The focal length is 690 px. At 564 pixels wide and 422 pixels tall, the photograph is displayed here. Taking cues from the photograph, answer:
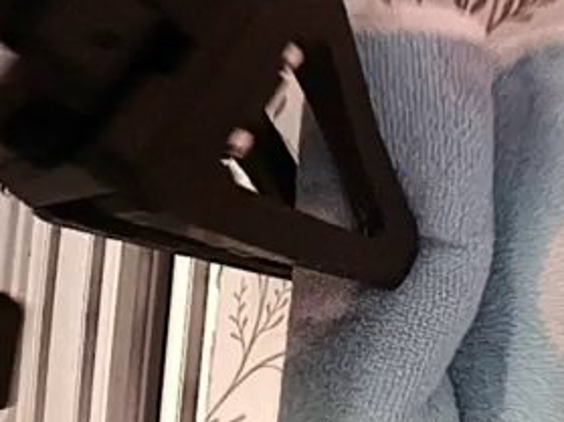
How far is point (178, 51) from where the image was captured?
4.47 inches

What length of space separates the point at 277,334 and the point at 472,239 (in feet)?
0.273

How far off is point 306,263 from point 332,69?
0.132 ft

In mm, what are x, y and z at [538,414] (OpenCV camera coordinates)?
(65, 51, 161)

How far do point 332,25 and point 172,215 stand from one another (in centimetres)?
5.3

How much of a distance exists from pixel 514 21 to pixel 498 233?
64 mm

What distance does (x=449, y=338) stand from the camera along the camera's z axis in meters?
0.159

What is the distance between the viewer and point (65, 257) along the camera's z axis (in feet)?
0.922

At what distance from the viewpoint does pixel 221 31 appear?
117 millimetres

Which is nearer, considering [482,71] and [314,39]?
[314,39]

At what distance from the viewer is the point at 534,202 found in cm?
16.5

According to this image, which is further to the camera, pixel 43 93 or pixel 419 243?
pixel 419 243

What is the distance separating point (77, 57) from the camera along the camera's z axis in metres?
0.093

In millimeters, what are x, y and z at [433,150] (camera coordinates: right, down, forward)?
(35, -14, 156)

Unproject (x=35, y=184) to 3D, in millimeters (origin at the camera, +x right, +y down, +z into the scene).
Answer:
(-50, -5, 133)

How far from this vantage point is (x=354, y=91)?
143 mm

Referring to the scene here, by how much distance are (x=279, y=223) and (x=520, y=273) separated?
71mm

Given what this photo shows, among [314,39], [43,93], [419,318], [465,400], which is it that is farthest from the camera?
[465,400]

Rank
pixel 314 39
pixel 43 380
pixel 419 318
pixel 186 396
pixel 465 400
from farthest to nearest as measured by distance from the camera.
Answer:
1. pixel 43 380
2. pixel 186 396
3. pixel 465 400
4. pixel 419 318
5. pixel 314 39

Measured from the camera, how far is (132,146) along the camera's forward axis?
0.107 m

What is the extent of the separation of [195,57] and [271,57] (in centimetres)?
1.8

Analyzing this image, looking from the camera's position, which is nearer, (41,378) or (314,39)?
(314,39)

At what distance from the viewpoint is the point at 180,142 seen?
11.3 cm
